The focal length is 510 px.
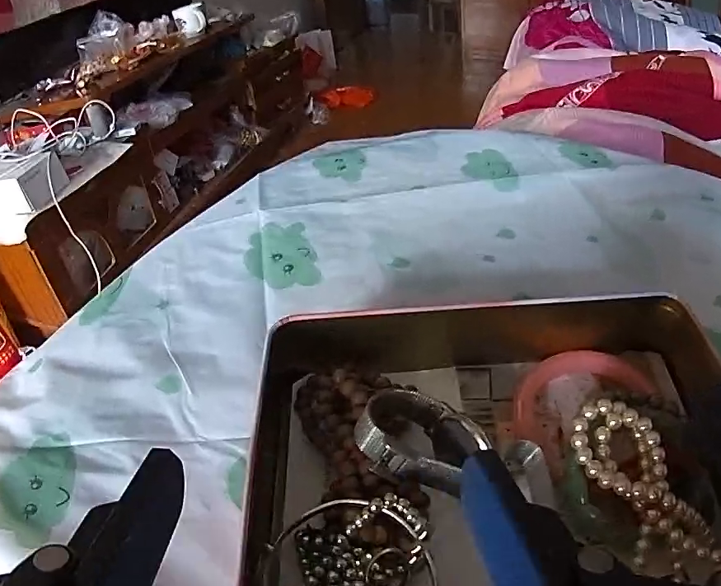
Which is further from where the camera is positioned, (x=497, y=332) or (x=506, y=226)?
(x=506, y=226)

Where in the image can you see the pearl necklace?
(637, 483)

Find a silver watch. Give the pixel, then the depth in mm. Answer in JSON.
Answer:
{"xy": [410, 429], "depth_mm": 193}

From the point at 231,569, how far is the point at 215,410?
0.081m

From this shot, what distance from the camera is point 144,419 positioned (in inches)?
8.74

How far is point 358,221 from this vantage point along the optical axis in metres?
0.342

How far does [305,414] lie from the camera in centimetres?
21.7

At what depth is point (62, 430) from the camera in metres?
0.212

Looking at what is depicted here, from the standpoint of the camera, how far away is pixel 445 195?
360 millimetres

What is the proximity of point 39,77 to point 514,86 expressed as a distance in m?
1.193

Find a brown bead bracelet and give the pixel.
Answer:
(328, 396)

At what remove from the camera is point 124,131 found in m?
1.077

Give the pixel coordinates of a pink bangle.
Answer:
(579, 363)

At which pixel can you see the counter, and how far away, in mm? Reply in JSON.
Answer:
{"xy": [233, 269], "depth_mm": 308}

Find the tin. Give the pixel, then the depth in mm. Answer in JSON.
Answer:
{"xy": [472, 311], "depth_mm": 218}

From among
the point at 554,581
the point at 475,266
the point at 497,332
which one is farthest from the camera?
the point at 475,266

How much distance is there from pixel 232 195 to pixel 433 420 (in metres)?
0.261

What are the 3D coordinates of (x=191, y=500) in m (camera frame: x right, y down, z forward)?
(-0.071, 0.088, 0.194)

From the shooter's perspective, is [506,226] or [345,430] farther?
[506,226]

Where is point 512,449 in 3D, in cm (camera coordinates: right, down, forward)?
(6.2, 6.2, 19.2)

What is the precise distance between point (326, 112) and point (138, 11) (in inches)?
37.22

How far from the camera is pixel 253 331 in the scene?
27.0 cm

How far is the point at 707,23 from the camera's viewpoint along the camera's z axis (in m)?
1.155
